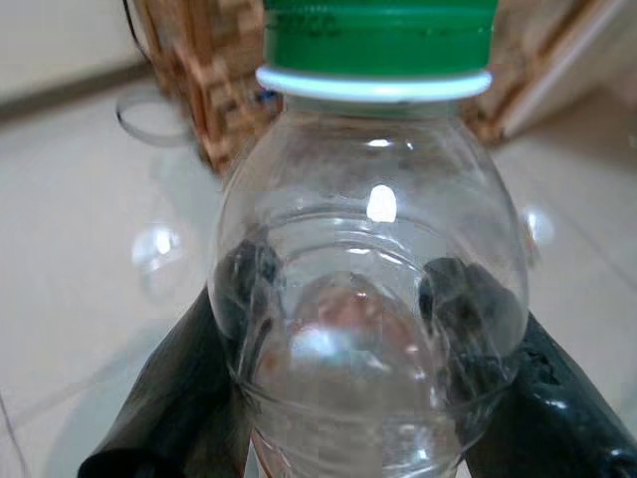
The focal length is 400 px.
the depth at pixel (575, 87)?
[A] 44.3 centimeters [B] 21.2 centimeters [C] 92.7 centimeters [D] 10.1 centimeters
C
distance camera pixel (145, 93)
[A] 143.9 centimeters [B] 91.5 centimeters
B
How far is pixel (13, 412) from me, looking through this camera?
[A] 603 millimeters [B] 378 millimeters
A
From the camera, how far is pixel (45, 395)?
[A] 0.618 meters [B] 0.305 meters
A
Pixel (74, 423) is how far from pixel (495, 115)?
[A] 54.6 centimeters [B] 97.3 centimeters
B
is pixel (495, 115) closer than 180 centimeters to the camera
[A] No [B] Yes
B
